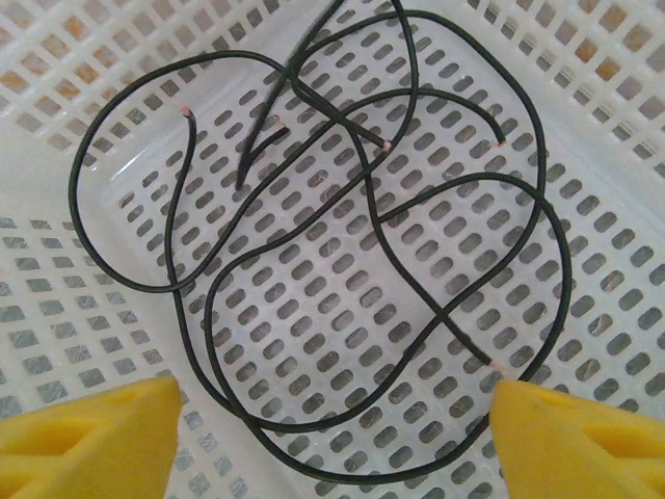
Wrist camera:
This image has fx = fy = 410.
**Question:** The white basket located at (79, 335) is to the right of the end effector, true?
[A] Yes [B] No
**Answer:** B

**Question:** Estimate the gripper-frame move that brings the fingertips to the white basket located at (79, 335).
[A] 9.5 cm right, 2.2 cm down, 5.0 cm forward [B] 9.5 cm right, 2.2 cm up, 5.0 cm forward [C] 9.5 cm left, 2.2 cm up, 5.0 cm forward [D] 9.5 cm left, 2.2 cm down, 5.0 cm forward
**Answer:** D

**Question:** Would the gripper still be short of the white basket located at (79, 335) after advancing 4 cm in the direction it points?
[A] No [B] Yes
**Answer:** B

